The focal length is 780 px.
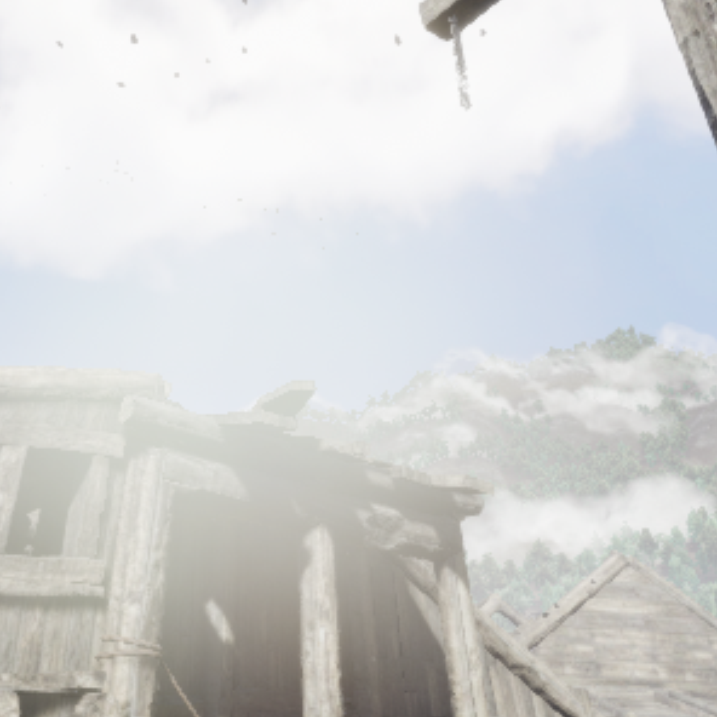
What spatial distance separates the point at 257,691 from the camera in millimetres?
10737

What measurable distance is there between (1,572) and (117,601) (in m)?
1.17

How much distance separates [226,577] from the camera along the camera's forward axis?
10.8 meters

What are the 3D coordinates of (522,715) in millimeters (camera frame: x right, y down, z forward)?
(2383, 5459, 14055)

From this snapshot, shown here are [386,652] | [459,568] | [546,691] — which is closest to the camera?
[459,568]

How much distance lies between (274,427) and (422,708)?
6.31 m

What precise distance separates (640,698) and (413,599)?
10.7 m

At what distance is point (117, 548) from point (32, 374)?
6.32ft

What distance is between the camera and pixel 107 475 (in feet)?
26.1

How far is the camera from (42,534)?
9400mm

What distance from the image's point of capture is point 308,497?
9.39 meters

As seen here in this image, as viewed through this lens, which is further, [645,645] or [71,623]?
[645,645]

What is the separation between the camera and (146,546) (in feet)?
25.7

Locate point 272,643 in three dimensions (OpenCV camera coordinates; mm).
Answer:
(-1269, 3698, 11158)

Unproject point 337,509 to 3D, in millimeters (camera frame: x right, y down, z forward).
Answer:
(-333, 1697, 9623)

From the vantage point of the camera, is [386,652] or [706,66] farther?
[386,652]

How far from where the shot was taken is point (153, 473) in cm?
812

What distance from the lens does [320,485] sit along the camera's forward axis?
31.7 ft

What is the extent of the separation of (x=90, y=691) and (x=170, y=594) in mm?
2894

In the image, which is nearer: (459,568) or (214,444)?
(214,444)

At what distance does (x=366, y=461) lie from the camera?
9581 millimetres

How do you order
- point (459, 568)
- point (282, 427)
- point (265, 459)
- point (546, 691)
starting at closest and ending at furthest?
point (282, 427) → point (265, 459) → point (459, 568) → point (546, 691)

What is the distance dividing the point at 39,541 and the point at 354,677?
4.99 metres
